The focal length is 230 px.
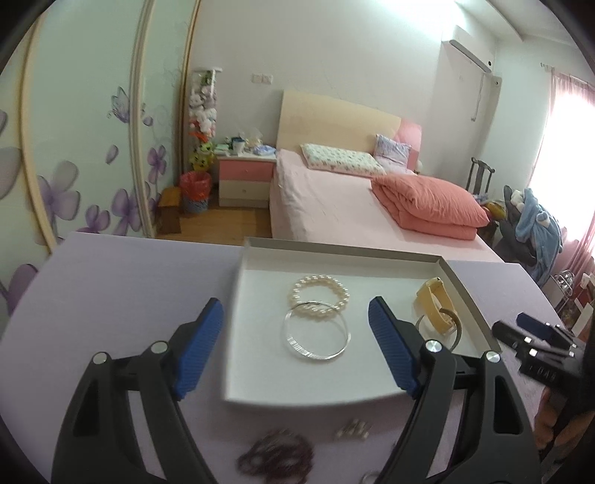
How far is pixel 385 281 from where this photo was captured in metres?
0.313

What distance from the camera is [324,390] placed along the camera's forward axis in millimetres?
175

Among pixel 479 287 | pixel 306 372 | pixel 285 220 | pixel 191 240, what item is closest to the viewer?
pixel 306 372

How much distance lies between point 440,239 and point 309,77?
1664mm

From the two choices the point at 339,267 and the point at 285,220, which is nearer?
the point at 339,267

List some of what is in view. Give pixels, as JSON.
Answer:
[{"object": "silver bangle", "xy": [317, 337]}, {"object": "pearl bracelet", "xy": [319, 292]}, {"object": "white tray", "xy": [238, 298]}]

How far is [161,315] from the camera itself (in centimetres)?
20.7

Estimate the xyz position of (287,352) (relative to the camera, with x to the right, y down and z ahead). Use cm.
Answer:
(-0.9, 10.6, 20.4)

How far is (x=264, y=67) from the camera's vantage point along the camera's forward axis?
59.34 inches

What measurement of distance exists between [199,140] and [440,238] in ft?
6.249

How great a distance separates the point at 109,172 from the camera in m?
0.790

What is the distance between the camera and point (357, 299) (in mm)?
277

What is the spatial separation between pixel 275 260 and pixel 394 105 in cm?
229.2

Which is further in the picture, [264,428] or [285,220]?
[285,220]

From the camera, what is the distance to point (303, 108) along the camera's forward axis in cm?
172.2

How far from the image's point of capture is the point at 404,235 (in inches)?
42.92

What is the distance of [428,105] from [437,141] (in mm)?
451

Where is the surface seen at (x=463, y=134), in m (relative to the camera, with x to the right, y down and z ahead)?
(2.077, -1.354, 2.035)
